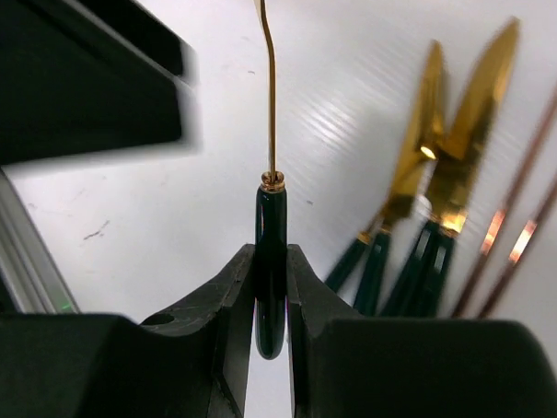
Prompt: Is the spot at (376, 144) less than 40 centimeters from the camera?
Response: Yes

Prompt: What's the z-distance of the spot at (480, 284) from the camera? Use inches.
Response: About 7.4 inches from the camera.

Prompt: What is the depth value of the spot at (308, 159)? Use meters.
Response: 0.244 meters or so.

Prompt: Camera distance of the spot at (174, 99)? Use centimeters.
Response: Its depth is about 7.4 centimeters.

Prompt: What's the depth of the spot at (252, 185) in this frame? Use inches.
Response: Estimated at 10.4 inches.

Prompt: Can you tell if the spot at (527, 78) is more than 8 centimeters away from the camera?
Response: Yes

